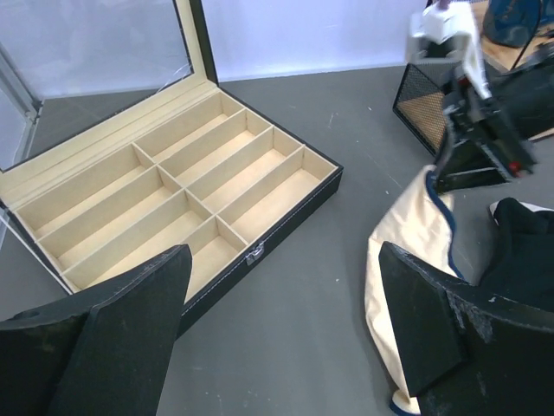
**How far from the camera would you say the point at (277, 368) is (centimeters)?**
35.0 cm

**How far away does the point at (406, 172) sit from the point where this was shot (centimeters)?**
51.1 cm

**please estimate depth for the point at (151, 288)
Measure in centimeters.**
10.7 cm

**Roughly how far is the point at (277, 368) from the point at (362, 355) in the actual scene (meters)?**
0.092 m

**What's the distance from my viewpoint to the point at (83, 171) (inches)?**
17.0 in

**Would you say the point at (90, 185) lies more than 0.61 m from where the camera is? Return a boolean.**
false

